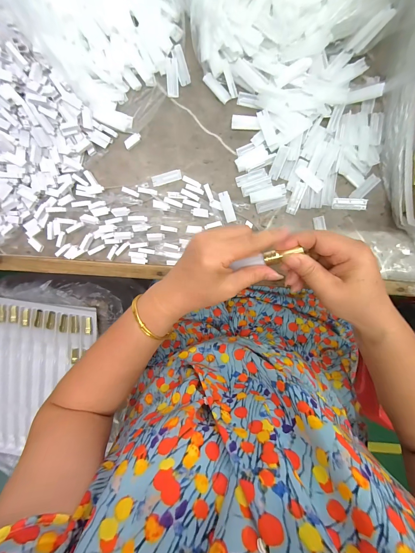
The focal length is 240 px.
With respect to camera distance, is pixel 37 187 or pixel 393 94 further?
pixel 37 187

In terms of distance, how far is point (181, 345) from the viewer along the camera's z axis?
381 millimetres

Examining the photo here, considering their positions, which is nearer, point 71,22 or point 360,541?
point 360,541

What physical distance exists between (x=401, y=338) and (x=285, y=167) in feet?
0.79

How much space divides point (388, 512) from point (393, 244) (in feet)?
0.98

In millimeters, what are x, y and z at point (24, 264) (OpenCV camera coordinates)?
(-253, -17, 336)

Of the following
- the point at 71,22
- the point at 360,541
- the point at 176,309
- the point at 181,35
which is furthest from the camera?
the point at 181,35

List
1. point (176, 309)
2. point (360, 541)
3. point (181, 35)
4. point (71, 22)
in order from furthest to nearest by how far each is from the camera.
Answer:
point (181, 35)
point (71, 22)
point (176, 309)
point (360, 541)

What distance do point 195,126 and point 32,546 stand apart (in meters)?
0.42

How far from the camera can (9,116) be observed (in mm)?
294

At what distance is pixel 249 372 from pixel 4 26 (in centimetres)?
46.2

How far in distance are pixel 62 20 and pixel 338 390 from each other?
58.4 cm

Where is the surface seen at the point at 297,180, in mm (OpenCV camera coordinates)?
(120, -128, 323)

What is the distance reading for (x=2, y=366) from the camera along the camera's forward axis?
61.1 cm

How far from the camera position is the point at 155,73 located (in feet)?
1.02

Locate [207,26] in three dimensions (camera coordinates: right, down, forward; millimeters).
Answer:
(0, -289, 281)

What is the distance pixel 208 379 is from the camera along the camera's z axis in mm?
250

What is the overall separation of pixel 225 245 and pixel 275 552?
0.20m

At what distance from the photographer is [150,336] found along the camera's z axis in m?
0.27

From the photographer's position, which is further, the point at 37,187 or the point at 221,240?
the point at 37,187

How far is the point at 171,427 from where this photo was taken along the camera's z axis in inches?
7.82

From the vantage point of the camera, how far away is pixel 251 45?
28.0 cm

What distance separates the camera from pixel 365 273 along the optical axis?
0.21 meters
